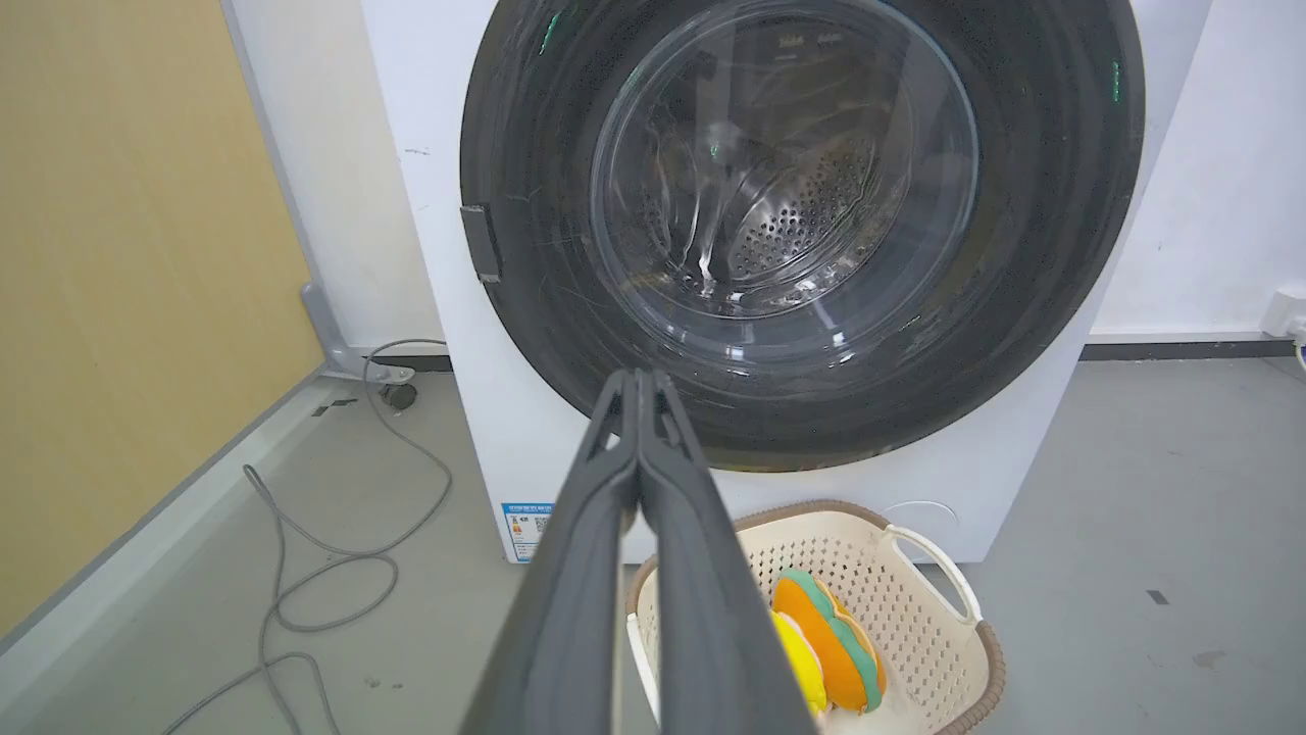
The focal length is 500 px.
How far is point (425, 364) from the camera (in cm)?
114.4
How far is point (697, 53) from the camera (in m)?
0.37
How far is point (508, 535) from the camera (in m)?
0.63
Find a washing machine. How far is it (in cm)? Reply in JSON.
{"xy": [777, 197], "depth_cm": 45.0}
